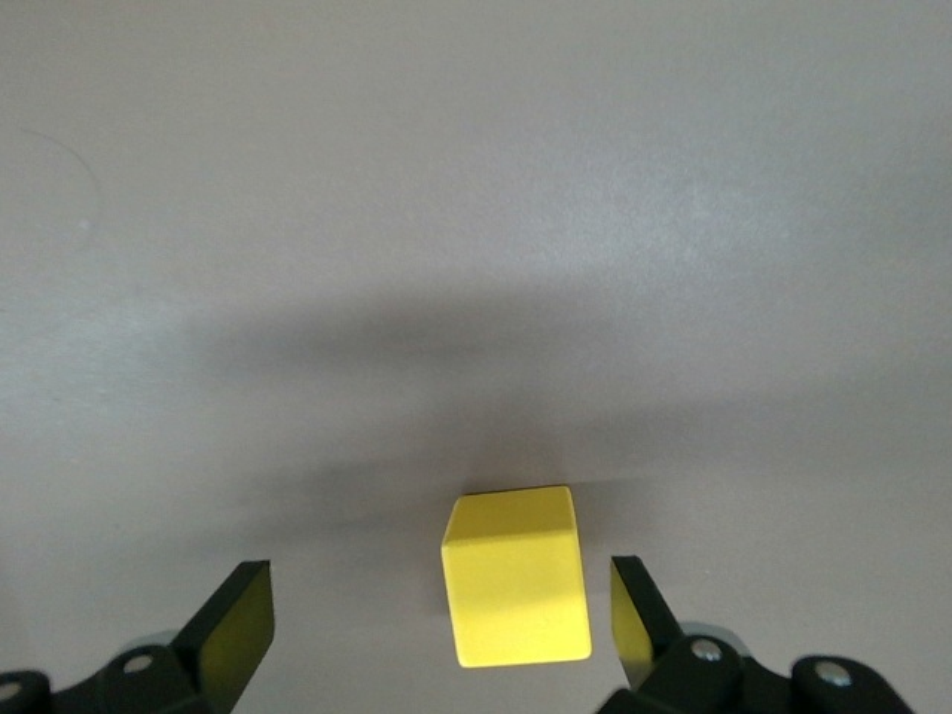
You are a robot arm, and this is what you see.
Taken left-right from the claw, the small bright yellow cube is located 2.2 cm to the right.
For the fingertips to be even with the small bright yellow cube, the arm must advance 4.0 cm.
